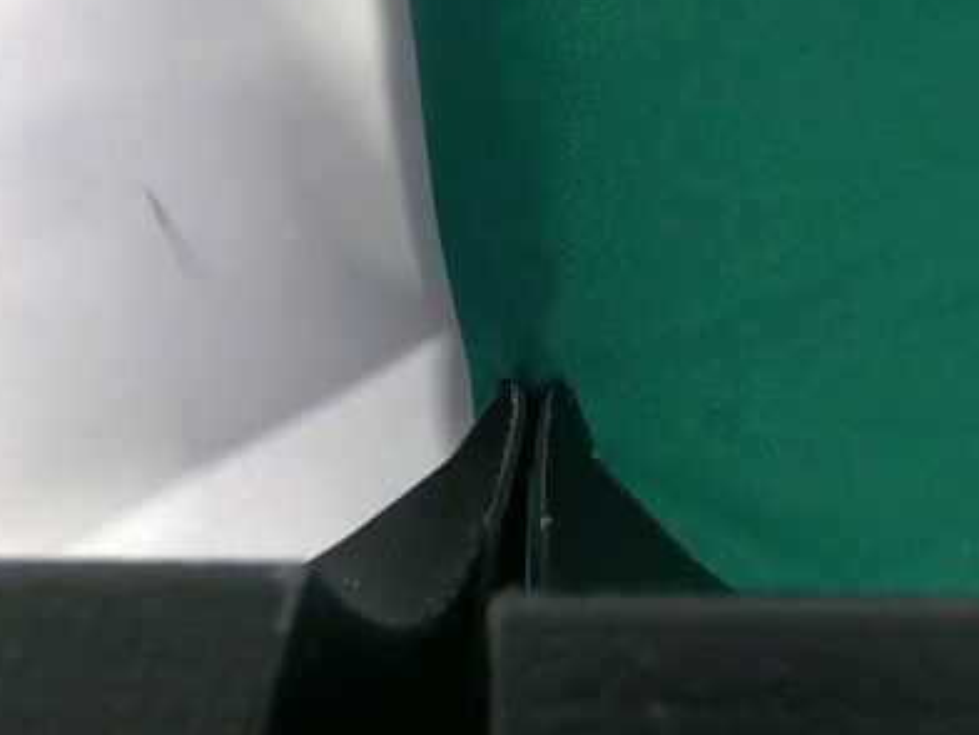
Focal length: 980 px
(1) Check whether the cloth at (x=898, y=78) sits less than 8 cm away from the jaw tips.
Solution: No
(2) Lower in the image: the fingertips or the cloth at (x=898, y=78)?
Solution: The fingertips
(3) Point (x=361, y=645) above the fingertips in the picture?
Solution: No
